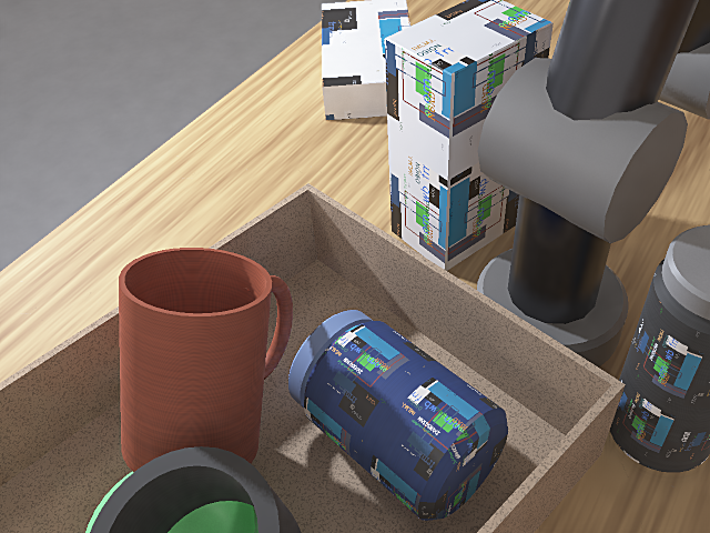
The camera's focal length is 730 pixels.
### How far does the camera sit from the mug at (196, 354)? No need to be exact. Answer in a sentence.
The camera's distance to the mug at (196, 354) comes out to 37 centimetres.

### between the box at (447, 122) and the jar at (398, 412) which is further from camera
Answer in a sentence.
Between the box at (447, 122) and the jar at (398, 412), the object deeper in the scene is the box.

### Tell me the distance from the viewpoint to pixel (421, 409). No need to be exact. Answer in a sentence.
The distance from the camera to pixel (421, 409) is 39 centimetres.

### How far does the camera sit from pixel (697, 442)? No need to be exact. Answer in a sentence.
From the lens, pixel (697, 442) is about 41 centimetres away.

